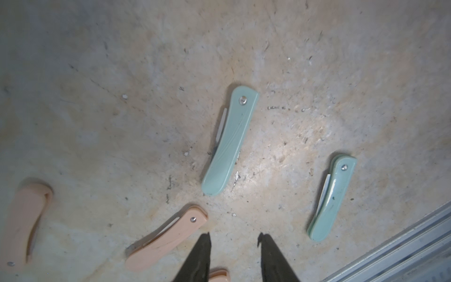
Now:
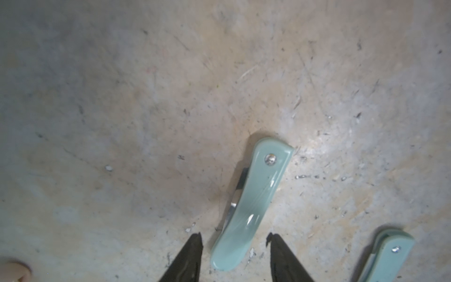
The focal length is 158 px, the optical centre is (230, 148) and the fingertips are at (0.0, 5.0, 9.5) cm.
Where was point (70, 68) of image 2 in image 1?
[100, 12]
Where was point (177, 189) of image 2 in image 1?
[178, 117]
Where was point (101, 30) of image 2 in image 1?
out of view
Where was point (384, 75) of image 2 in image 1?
[325, 28]
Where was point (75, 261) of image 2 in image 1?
[92, 183]
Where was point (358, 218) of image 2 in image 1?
[316, 145]
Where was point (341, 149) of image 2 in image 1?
[299, 85]
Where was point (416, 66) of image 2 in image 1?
[346, 22]
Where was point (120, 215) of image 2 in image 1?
[132, 139]
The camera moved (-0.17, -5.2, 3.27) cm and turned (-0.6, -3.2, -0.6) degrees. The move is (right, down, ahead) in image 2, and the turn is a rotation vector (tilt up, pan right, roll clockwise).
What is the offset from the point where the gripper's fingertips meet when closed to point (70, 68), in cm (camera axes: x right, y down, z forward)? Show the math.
In image 1: (100, 12)
Lens distortion: small, but non-square pixels can throw off triangulation
Estimated depth ≈ 8.0 cm
Right of the camera ≈ -8.1 cm
Down from the camera ≈ -3.8 cm
From the fingertips = (right, down, depth) − fingertips = (-8.1, -3.8, 8.0) − (0.0, 5.0, 9.5) = (-8.1, -8.8, -1.5) cm
Would the fingertips close on that exact spot? no
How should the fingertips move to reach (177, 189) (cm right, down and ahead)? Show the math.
In image 1: (178, 117)
Lens distortion: small
Without the rotation = (178, 117) rotated by (0.6, 3.2, 0.6) degrees = (188, 115)
Shift in y = 115 − 189 = -74 px
Pixels from centre = 115 − 148 = -33 px
Depth = (focal length × move down − pixels from centre × move ahead) / shift = (158 × (-5.2) − (-33) × 3.27) / (-74) = (-821.6 − (-107.91)) / (-74) = -713.69 / (-74) = 9.6 cm
Right of the camera = (x − centre x) × depth / focal length = (177 − 230) × 9.6 / 158 = -3.2 cm
Down from the camera = (y − centre y) × depth / focal length = (189 − 148) × 9.6 / 158 = 2.5 cm
From the fingertips = (right, down, depth) − fingertips = (-3.2, 2.5, 9.6) − (0.0, 5.0, 9.5) = (-3.2, -2.5, 0.1) cm
Would the fingertips close on that exact spot? no
